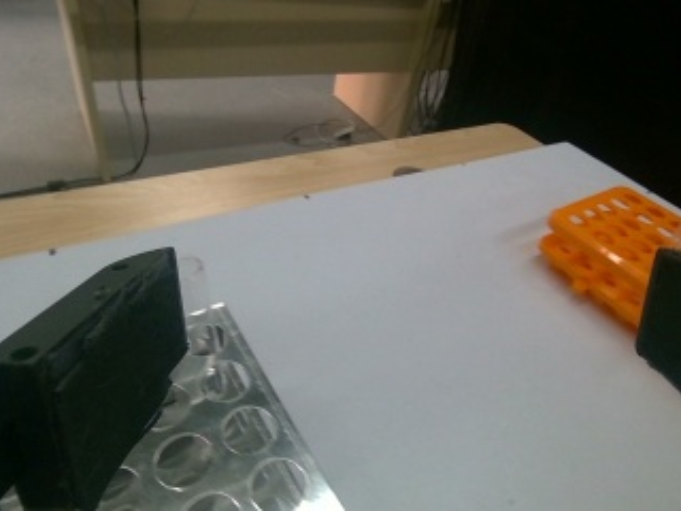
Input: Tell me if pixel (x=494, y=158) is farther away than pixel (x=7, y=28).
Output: No.
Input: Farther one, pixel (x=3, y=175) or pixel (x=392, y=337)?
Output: Pixel (x=3, y=175).
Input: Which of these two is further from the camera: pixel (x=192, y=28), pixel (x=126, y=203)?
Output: Pixel (x=192, y=28).
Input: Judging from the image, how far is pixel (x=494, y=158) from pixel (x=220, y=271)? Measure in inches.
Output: 14.1 inches.
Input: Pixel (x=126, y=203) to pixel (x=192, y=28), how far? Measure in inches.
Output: 45.9 inches.
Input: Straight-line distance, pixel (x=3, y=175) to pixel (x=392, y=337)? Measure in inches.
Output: 65.0 inches.
